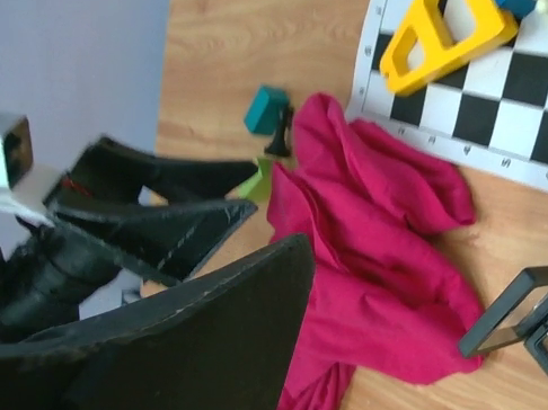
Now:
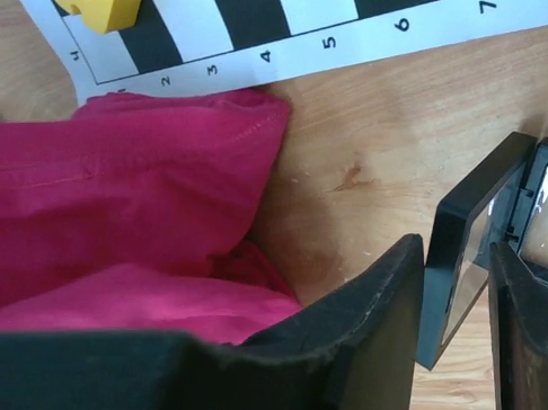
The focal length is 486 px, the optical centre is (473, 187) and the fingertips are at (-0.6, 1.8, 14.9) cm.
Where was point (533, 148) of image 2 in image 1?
out of view
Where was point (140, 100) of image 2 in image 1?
[386, 136]
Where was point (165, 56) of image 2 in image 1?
[410, 118]
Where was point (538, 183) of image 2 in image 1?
out of view
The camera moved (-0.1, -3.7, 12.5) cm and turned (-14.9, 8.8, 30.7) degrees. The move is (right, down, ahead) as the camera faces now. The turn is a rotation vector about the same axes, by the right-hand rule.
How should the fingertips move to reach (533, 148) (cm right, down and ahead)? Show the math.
In image 1: out of view, so can't triangulate
Depth: about 19.2 cm
Right of the camera = (x - centre x) * depth / focal length = (533 - 473) * 19.2 / 486 = 2.4 cm
Down from the camera = (y - centre y) * depth / focal length = (148 - 187) * 19.2 / 486 = -1.5 cm
Offset = (right, down, depth) - fingertips = (2.4, -1.5, 19.2) - (-0.6, 1.8, 14.9) = (3.0, -3.3, 4.3) cm
If I closed now, would that point be between the fingertips? no
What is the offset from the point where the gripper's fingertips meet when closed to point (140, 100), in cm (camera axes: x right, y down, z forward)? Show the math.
In image 1: (386, 136)
Lens distortion: small
With the camera's turn undone = (386, 136) rotated by (14.9, -8.8, -30.7) degrees = (252, 82)
Shift in x = 252 - 140 = 112 px
Pixels from centre = 252 - 473 = -221 px
Depth = (focal length * move right - pixels from centre * move ahead) / shift = (486 * (-0.1) - (-221) * 12.5) / 112 = (-48.6 - (-2762.5)) / 112 = 2713.9 / 112 = 24.2 cm
Right of the camera: about -16.8 cm
Down from the camera: about -4.4 cm
Offset = (right, down, depth) - fingertips = (-16.8, -4.4, 24.2) - (-0.6, 1.8, 14.9) = (-16.2, -6.2, 9.3) cm
If I closed now, would that point be between the fingertips? no
